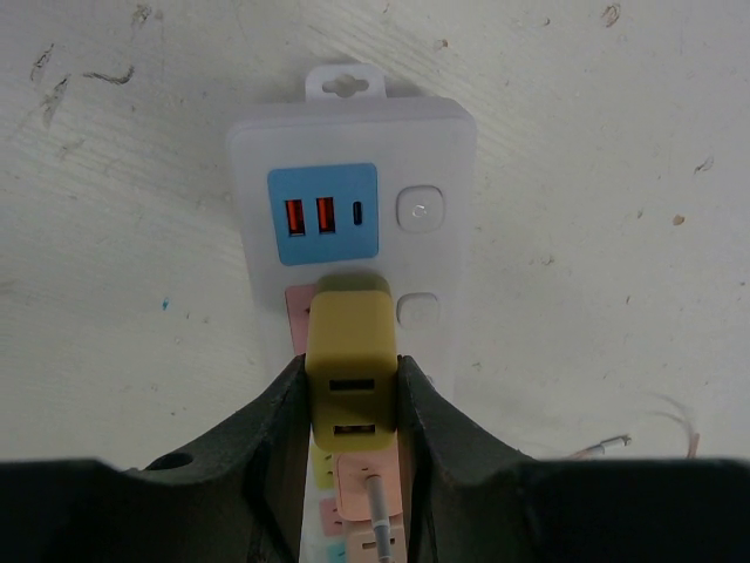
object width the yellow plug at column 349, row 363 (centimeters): 2.6
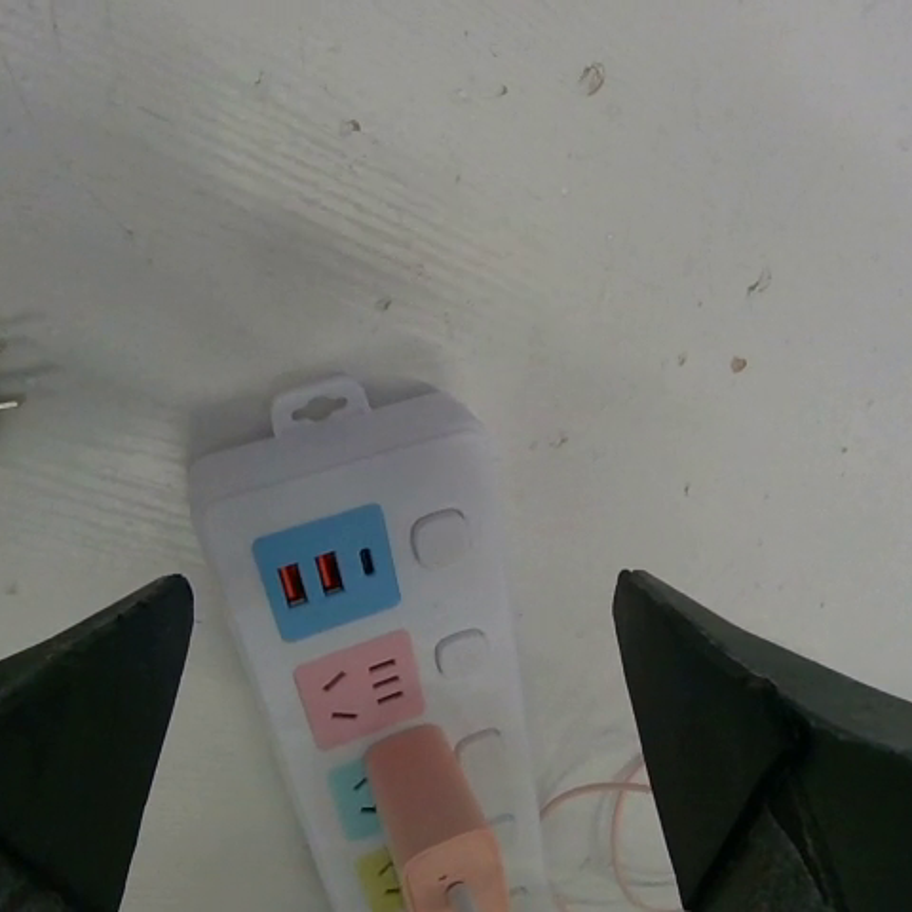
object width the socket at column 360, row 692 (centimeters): 3.3
